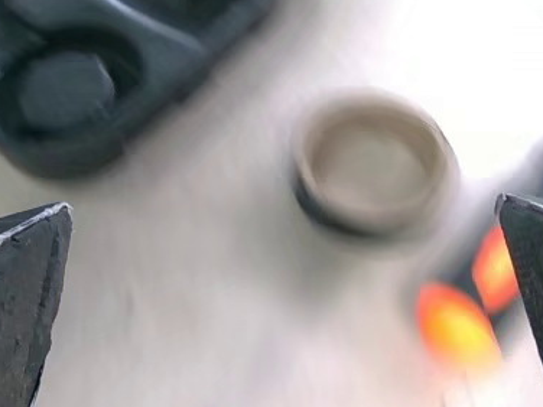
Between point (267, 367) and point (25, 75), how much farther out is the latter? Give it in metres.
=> 0.026 metres
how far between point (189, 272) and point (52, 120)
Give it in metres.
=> 0.070 metres
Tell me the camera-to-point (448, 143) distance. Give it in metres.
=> 0.190 metres
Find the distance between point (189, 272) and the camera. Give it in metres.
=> 0.182 metres
